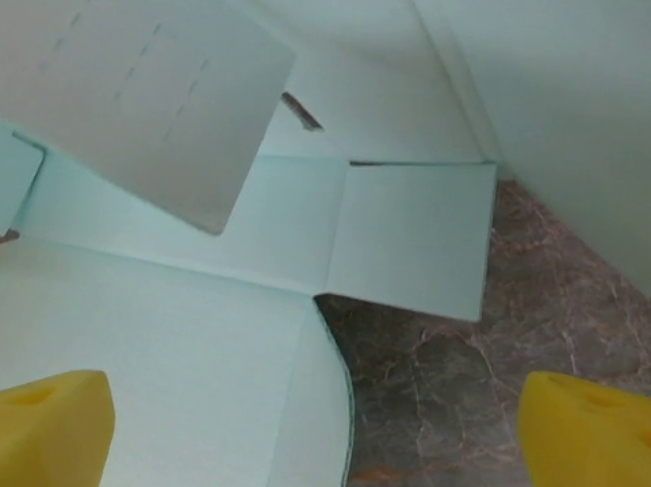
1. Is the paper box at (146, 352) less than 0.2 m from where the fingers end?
yes
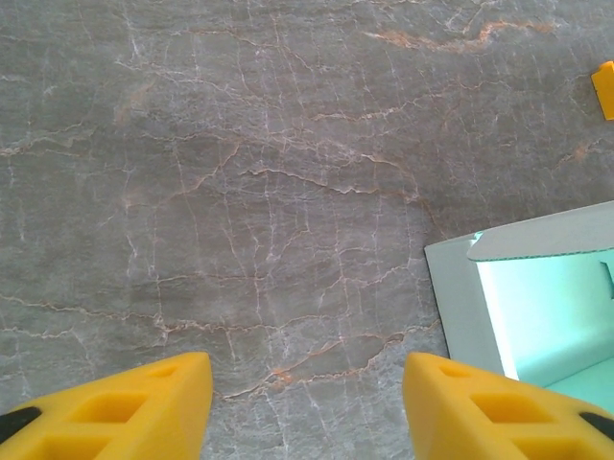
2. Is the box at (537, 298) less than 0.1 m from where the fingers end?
no
